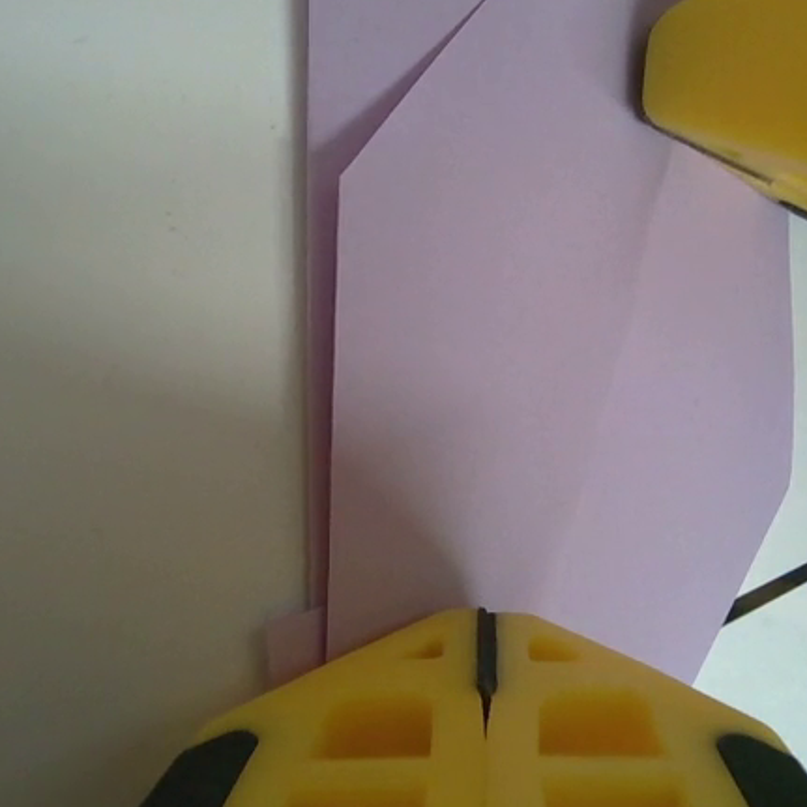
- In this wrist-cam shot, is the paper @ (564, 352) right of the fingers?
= yep
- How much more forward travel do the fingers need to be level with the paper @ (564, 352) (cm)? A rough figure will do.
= 3
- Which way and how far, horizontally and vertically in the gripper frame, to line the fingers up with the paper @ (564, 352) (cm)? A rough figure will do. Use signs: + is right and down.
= 1, -3
